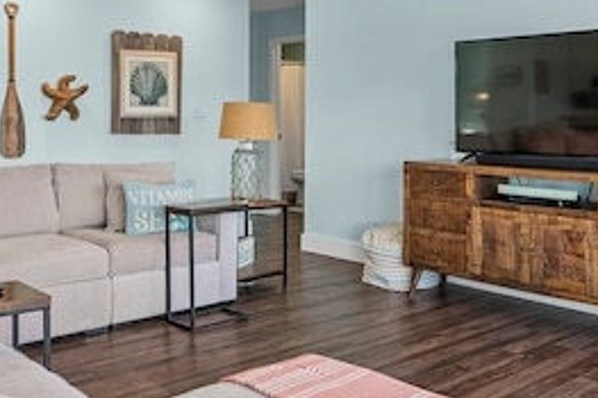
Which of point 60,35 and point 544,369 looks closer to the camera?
point 544,369

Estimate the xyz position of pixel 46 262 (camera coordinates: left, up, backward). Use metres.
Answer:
(1.35, -0.33, -3.83)

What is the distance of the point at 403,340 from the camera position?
13.5 feet

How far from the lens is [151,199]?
4562 mm

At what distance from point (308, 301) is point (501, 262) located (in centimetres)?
125

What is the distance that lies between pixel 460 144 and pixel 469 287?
3.51 feet

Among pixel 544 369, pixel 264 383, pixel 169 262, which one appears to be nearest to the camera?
pixel 264 383

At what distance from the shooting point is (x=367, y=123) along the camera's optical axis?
5.89 metres

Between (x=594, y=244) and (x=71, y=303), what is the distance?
2872mm

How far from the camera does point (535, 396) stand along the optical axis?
335 centimetres

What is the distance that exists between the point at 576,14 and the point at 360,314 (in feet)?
7.65

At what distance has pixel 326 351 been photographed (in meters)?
3.92

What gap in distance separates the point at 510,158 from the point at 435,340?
1.29 metres

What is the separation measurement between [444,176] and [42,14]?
325 centimetres

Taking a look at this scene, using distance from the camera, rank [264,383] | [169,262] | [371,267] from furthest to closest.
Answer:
[371,267] → [169,262] → [264,383]

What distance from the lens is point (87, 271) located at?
4.03 metres

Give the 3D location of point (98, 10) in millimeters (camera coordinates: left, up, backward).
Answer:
(1643, 1548, -5679)

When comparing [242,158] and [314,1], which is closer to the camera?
[242,158]

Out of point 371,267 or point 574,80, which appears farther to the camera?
point 371,267

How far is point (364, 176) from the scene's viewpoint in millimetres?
5968

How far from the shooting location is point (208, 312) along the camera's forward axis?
4.57 m

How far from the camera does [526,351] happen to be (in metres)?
3.97

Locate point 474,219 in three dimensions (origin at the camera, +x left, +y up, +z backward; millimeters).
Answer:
(-1077, -111, -4617)
